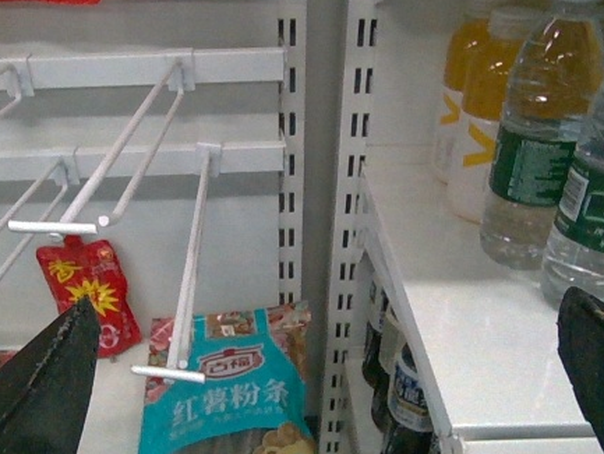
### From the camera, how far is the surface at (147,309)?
around 68.7cm

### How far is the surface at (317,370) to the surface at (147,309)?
around 26.3cm

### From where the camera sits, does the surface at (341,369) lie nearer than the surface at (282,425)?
no

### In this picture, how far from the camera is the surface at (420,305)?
around 41.9cm

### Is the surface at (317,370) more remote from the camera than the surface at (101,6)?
yes

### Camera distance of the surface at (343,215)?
around 64.9cm

